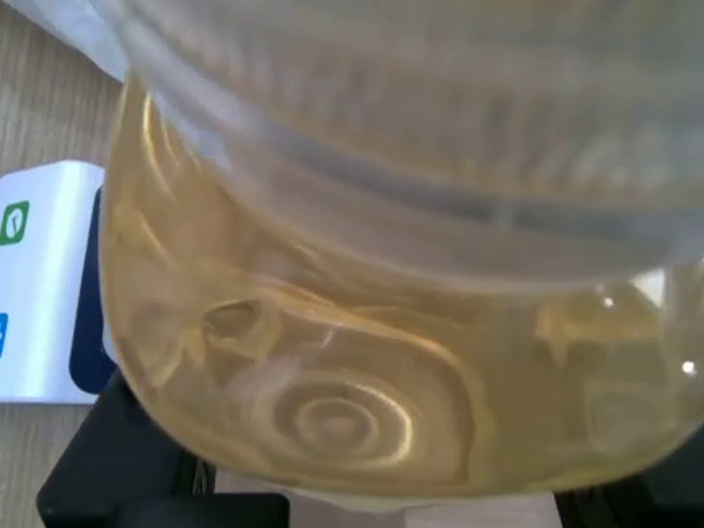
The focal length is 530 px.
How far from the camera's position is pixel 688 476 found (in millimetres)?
71

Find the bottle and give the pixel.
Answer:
[448, 302]

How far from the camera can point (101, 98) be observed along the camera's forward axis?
0.869ft

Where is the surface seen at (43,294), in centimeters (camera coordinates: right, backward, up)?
(-11.0, -18.2, -1.1)

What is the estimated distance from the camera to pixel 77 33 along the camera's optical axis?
0.22 meters

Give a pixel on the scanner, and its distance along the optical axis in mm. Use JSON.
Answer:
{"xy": [36, 308], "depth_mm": 181}

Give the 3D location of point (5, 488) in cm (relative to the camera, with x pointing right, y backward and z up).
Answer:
(-14.0, -20.5, -9.1)

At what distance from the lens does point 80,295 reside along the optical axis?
0.19 metres

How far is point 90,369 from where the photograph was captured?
7.28 inches

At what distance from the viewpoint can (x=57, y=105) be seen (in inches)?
9.63

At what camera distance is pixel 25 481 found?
0.21 metres

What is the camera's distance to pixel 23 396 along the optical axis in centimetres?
17.3
